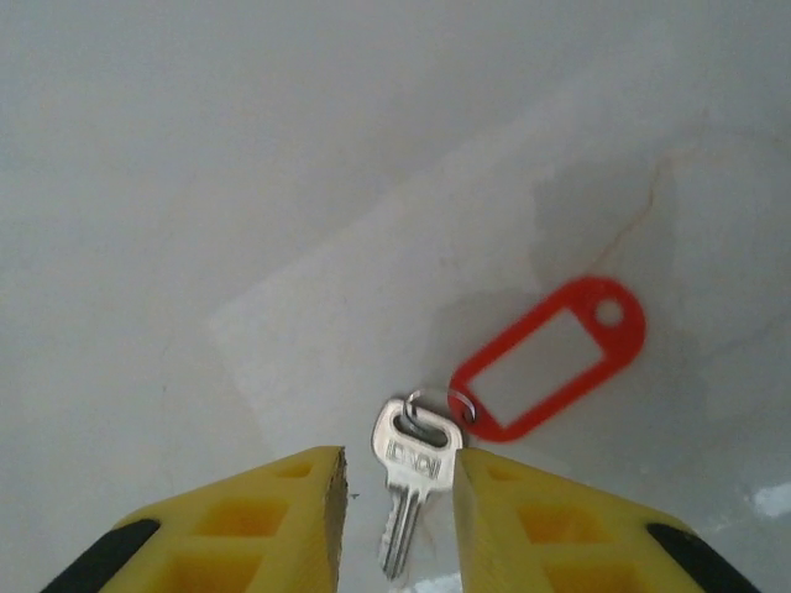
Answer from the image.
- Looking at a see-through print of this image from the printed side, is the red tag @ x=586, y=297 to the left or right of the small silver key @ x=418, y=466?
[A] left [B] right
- B
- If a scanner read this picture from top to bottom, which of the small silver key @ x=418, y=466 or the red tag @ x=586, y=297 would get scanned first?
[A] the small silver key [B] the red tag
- B
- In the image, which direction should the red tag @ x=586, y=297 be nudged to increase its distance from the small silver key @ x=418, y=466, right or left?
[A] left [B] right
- B
